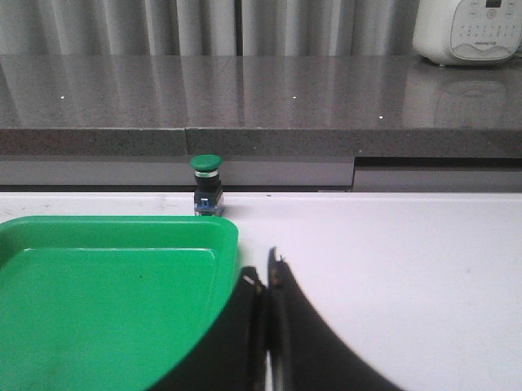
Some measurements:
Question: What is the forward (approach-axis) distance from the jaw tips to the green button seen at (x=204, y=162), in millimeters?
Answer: 357mm

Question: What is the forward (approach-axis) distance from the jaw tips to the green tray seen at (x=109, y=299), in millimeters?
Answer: 213mm

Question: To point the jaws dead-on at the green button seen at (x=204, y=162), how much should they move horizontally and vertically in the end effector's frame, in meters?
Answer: 0.070m to the left / 0.070m down

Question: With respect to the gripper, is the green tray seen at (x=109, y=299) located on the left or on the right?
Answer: Left

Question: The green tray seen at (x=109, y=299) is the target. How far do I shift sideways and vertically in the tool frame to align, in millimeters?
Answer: 142mm to the left / 158mm down

